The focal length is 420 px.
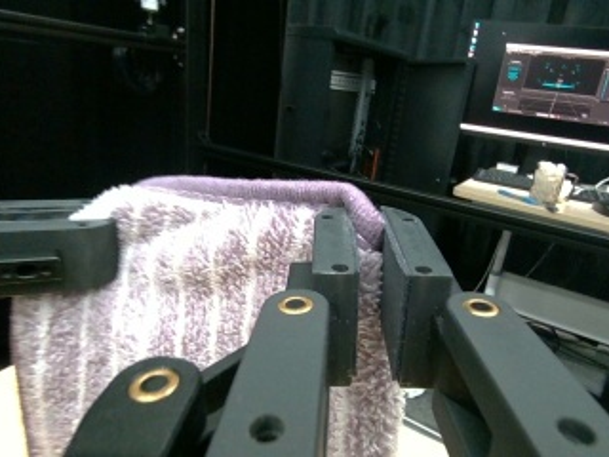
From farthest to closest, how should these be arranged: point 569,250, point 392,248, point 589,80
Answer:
point 569,250
point 589,80
point 392,248

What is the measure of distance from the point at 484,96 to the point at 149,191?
1462 mm

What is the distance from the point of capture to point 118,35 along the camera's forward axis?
3.649ft

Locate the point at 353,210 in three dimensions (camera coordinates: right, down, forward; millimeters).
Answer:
(13, -5, 108)

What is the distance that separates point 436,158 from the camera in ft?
4.855

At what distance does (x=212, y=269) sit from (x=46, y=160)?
1.173 metres

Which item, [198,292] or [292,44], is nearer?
[198,292]

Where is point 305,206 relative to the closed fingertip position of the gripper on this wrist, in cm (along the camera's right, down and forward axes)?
(-1.6, -1.3, 1.0)

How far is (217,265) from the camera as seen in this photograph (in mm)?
136

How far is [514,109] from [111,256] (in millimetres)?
1485

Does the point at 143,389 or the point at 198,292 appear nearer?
the point at 143,389

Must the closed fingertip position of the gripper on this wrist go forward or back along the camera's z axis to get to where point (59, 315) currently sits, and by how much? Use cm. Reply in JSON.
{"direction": "forward", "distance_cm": 3.4}

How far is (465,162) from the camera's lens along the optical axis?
6.011 ft

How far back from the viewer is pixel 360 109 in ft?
6.246

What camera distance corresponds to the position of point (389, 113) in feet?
5.973

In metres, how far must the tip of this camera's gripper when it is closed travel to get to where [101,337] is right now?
0.095

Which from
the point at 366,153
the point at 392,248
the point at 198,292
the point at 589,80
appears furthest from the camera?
the point at 366,153

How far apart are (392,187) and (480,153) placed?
0.944 m

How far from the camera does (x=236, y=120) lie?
4.486ft

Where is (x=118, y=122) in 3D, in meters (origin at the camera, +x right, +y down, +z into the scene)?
(-0.539, -0.309, 1.239)

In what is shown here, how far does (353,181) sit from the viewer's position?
110.7 cm

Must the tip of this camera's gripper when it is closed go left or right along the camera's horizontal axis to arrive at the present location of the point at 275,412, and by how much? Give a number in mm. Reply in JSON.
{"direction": "left", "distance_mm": 19}

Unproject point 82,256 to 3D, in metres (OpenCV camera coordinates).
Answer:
(-0.071, 0.009, 0.138)

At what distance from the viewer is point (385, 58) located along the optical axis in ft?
5.546

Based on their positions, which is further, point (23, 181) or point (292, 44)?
point (292, 44)

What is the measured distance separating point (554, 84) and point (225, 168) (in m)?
1.108

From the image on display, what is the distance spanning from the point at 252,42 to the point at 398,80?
31.09 inches
